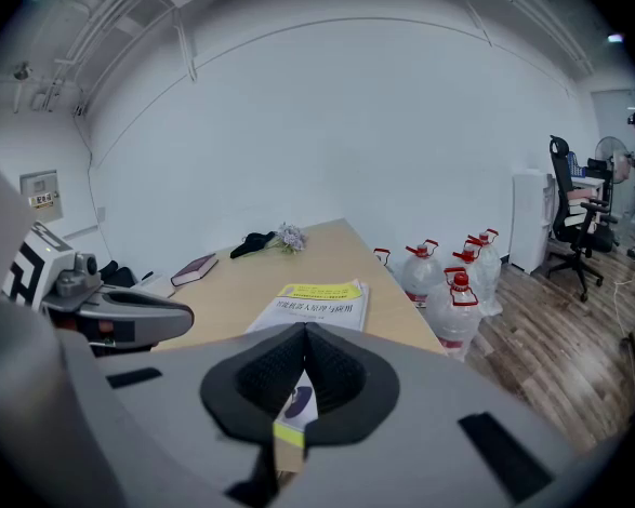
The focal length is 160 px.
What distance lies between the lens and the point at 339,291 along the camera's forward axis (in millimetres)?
307

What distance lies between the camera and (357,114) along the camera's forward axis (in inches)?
30.05

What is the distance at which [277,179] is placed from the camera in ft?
2.966

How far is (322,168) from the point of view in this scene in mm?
882

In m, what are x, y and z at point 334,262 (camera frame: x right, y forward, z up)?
(0.049, 0.463, -0.023)

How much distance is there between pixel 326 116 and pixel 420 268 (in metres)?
1.039

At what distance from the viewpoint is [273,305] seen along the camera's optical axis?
1.022ft

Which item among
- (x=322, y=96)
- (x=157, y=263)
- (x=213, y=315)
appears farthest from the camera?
(x=157, y=263)

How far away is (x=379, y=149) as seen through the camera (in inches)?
33.00

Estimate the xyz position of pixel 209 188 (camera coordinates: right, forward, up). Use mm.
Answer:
(-717, 909, 430)

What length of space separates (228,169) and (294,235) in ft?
2.257

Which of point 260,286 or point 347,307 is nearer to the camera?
point 347,307

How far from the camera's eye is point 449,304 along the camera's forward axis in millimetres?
576

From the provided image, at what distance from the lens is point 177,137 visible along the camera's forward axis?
2.525 feet

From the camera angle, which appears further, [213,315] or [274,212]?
[274,212]

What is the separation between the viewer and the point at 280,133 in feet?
2.640

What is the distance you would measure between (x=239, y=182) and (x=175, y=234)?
694 mm

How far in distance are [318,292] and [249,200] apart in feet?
2.828

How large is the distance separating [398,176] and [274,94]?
0.914 m

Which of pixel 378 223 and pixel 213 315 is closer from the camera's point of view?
pixel 213 315

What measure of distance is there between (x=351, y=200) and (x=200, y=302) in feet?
2.945

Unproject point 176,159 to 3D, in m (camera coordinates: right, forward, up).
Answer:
(-0.999, 0.825, 0.666)

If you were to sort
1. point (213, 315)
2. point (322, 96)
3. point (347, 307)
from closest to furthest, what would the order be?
1. point (347, 307)
2. point (213, 315)
3. point (322, 96)
